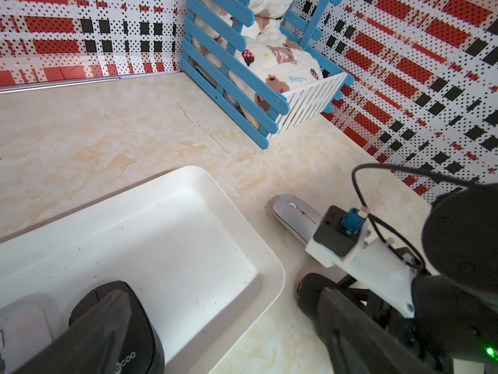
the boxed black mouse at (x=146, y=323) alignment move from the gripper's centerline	7cm left; 10cm down.
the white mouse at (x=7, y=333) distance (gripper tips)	19cm.
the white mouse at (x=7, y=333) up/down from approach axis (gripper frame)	8cm down.
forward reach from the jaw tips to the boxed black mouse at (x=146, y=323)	5cm.
